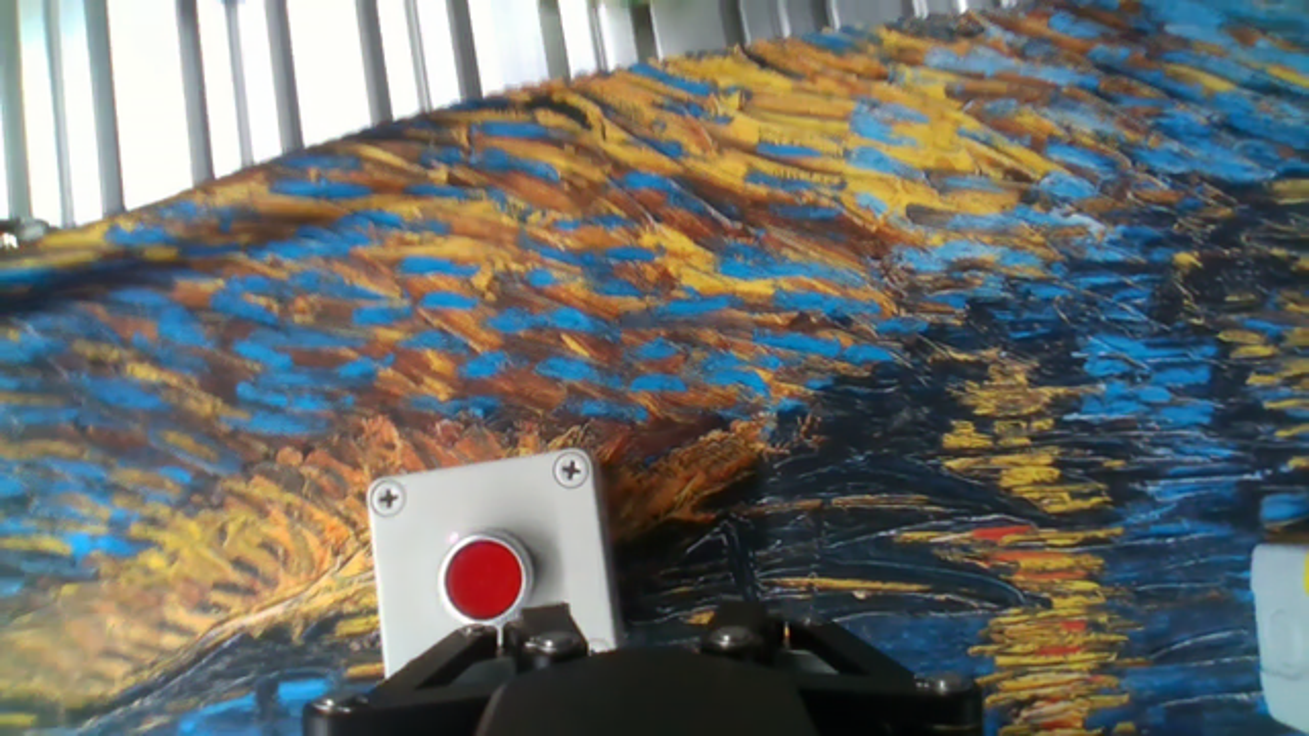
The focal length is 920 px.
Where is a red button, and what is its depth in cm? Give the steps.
Pixel: (483, 569)
Edge pixels: (444, 579), (524, 579)
Size in pixels = 524 - 444 = 80 px
Real size ~ 2.5 cm
Depth = focal length * real size / size in pixels = 920 * 2.5 / 80 = 28.8 cm
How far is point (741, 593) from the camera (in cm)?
37.8
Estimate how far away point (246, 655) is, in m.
0.375
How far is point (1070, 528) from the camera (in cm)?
38.1
